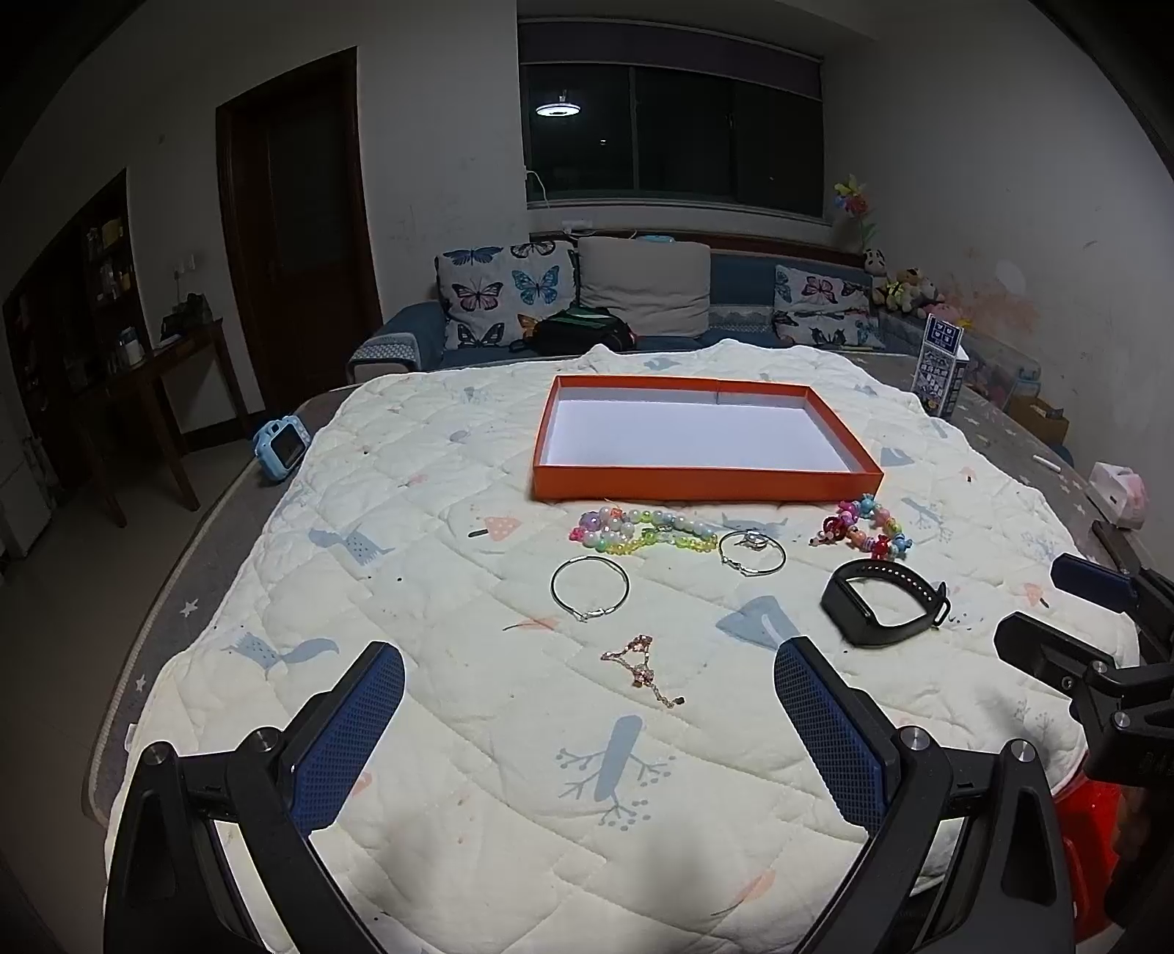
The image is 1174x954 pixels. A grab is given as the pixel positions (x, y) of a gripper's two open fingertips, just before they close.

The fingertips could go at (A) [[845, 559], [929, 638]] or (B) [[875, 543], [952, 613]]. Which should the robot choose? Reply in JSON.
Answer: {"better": "A", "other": "slips"}

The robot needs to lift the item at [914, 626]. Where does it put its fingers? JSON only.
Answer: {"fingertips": [[858, 554], [926, 641]]}

